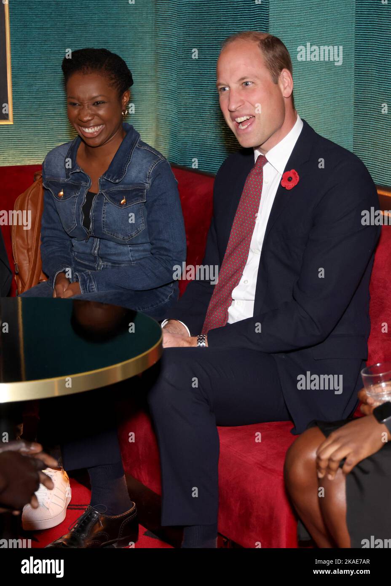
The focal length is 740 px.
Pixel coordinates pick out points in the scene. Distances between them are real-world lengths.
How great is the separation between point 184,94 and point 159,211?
1013 millimetres

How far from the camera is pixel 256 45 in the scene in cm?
225

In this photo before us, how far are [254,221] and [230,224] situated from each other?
0.48ft

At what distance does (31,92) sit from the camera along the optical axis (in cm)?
378

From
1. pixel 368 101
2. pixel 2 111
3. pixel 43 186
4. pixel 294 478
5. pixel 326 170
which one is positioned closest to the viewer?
pixel 294 478

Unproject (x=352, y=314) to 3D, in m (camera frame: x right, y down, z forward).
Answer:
(0.46, 0.06, 2.17)

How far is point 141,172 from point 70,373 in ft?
4.84

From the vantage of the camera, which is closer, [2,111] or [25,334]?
[25,334]

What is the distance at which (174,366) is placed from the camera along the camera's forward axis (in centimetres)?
209

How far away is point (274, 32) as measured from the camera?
2.79m

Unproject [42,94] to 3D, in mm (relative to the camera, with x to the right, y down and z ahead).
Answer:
(-783, -1019, 3789)

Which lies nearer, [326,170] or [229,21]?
[326,170]

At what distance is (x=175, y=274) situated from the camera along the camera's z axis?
2.82 metres

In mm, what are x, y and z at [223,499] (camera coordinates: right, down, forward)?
(82, 595, 2127)

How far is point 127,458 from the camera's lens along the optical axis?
2.60m

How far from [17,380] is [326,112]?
5.90ft

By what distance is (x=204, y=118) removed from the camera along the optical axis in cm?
342

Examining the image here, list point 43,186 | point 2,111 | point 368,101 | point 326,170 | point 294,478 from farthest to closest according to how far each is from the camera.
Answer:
point 2,111 > point 43,186 > point 368,101 > point 326,170 > point 294,478

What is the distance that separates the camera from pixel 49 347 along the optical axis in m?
1.70

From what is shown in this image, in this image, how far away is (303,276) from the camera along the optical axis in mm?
2109

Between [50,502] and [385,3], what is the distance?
2058 mm

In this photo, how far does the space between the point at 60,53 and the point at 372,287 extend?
7.46 ft

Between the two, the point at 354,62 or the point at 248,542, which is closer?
the point at 248,542
